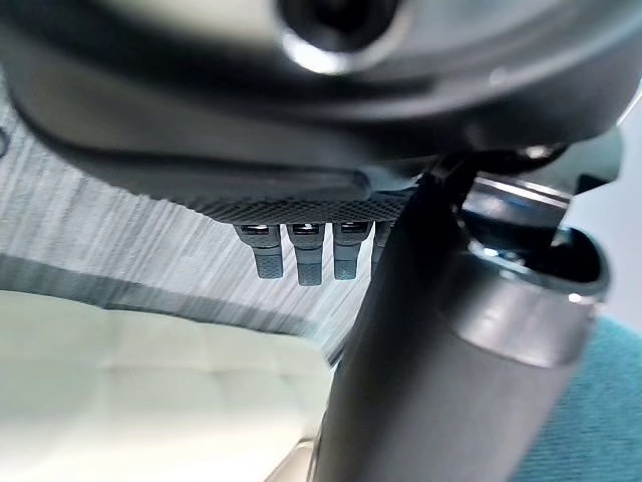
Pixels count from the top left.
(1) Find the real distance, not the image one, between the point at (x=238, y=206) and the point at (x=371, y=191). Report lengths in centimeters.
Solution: Roughly 3.8 centimetres
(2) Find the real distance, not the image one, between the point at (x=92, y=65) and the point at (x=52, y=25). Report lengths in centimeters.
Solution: Roughly 0.6 centimetres
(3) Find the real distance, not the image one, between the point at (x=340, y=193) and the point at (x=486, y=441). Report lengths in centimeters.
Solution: Roughly 6.3 centimetres
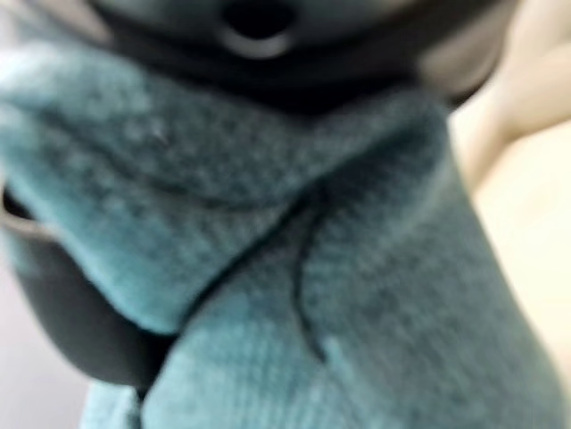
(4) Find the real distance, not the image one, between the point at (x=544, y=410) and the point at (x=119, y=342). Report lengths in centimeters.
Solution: Roughly 11.0 centimetres
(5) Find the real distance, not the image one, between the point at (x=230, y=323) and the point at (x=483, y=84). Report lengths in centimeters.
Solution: Roughly 8.5 centimetres
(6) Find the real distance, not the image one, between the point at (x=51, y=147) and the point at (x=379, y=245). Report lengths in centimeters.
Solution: Roughly 7.0 centimetres
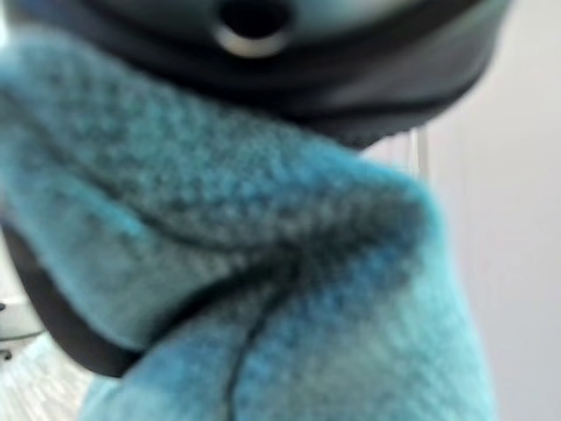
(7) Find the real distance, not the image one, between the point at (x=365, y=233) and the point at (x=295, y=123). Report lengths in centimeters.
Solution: Roughly 3.0 centimetres
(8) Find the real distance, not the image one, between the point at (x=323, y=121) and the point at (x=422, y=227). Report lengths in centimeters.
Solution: Roughly 3.4 centimetres
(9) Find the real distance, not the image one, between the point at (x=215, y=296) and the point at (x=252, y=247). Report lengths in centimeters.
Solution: Roughly 1.5 centimetres
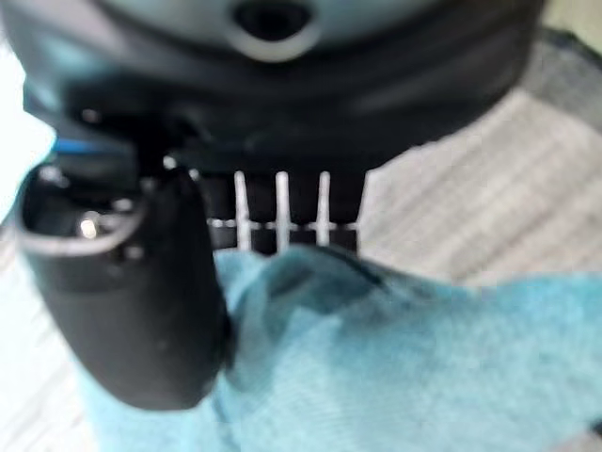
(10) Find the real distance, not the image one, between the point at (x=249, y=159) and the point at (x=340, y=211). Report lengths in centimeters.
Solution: Roughly 6.2 centimetres
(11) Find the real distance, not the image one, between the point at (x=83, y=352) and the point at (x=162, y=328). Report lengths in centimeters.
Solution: Roughly 2.1 centimetres
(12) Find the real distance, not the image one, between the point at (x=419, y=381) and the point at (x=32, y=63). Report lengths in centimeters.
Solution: Roughly 9.9 centimetres
